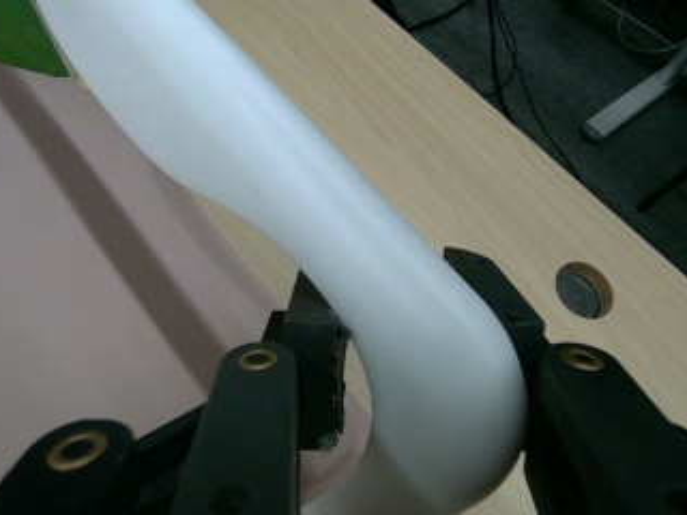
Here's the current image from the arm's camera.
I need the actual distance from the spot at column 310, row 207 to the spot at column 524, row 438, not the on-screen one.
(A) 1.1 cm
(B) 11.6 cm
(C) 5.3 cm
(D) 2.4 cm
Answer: C
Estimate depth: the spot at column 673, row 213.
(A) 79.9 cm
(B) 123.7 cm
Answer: B
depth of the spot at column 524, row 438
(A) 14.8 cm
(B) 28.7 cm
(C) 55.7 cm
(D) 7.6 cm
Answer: D
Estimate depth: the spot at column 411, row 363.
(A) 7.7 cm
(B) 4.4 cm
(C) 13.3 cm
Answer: A
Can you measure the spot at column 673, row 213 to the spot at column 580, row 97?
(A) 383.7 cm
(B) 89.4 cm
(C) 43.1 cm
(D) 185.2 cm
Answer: C
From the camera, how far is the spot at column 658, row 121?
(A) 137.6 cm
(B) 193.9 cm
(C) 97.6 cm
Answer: A
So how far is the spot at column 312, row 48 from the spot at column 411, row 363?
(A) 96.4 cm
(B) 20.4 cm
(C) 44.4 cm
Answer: C
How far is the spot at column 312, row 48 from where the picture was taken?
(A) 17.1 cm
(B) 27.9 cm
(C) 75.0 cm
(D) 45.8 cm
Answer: D
